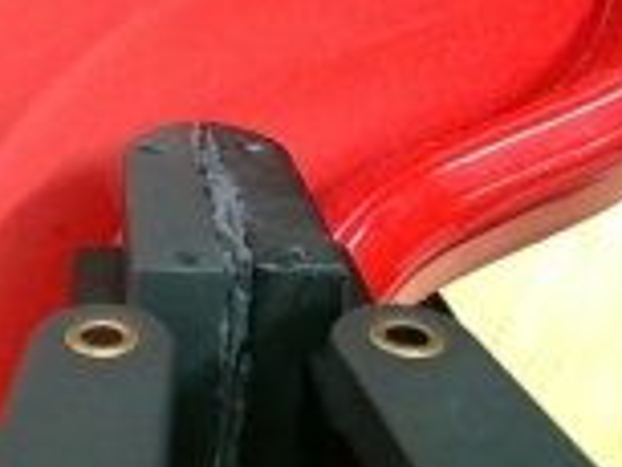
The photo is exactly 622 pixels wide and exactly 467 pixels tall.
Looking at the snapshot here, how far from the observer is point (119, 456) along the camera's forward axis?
0.197 ft

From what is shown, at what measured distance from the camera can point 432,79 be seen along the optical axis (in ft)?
0.513

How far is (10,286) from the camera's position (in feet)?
0.359

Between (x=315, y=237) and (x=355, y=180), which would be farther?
(x=355, y=180)

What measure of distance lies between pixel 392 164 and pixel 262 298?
6.1 centimetres

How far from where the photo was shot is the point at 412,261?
0.438ft

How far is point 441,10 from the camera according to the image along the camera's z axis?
162 millimetres

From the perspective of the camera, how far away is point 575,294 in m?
0.523

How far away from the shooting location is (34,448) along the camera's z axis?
60 mm

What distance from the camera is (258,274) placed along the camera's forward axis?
8.2cm

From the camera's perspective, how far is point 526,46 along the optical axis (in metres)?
0.169

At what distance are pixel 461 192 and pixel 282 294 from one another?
61 millimetres

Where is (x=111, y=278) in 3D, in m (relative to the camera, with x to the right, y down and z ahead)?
(-0.020, 0.005, 0.089)

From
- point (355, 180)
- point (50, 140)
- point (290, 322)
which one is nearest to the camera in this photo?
point (290, 322)

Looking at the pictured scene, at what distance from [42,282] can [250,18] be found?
0.058m

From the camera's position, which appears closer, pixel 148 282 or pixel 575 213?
pixel 148 282

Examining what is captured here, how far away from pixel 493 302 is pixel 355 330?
1.445ft

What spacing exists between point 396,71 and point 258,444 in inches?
3.30

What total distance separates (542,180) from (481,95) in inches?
0.92

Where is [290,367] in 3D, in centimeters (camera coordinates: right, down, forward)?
(-0.2, 1.2, 8.5)

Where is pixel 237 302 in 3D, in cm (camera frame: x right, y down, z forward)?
(-0.7, 0.6, 8.3)

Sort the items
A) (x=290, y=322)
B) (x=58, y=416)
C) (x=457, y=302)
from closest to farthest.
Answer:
(x=58, y=416)
(x=290, y=322)
(x=457, y=302)

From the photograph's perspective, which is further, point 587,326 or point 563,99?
point 587,326
